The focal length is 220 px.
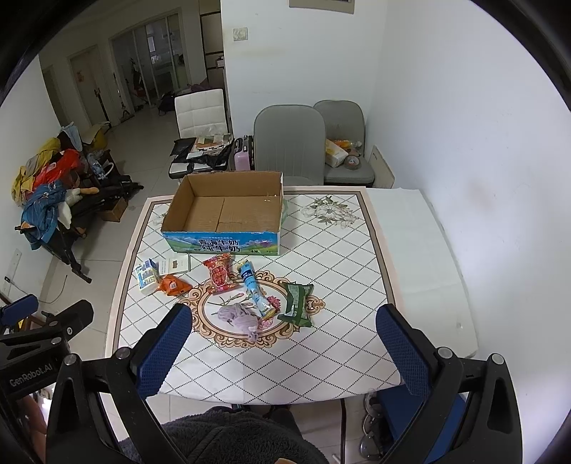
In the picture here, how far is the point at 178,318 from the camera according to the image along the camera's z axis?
97 mm

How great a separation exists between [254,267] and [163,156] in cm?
238.6

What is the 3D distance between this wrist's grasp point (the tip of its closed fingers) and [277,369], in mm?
430

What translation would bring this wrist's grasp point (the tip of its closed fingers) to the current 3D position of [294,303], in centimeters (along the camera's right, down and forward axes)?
(2.6, 11.0, 38.0)

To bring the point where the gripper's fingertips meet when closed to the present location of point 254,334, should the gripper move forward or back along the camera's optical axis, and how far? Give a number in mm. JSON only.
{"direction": "forward", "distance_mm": 358}

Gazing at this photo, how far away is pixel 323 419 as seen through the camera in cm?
87.6

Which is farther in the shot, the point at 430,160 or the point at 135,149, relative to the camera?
the point at 135,149

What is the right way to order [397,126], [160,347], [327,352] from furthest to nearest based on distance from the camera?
1. [397,126]
2. [327,352]
3. [160,347]

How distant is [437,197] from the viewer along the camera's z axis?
0.744 meters

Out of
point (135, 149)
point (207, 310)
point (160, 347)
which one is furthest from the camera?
point (135, 149)

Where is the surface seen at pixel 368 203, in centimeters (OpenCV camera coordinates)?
(31.8, -14.1, 76.5)

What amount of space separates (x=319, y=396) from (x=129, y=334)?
1.791ft

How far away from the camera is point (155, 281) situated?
1.771 ft

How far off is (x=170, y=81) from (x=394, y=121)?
4362mm

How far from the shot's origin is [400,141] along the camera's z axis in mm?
980

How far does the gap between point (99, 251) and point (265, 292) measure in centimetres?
183.3

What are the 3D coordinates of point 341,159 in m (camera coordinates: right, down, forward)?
(0.376, -0.527, 1.309)

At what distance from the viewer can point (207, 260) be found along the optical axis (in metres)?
0.603

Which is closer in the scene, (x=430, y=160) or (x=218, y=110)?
(x=430, y=160)

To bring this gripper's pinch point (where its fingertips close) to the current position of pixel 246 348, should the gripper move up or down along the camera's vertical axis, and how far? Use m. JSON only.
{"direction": "down", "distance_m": 0.227}

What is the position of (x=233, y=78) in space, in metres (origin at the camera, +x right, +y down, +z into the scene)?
(-0.327, -1.069, 1.126)

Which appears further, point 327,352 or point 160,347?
point 327,352

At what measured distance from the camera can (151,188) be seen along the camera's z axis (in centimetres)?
189.7

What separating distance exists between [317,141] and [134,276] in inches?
41.75

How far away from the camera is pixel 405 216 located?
2.414 ft

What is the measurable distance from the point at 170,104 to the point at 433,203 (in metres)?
4.256

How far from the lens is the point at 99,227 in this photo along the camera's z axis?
1.617 meters
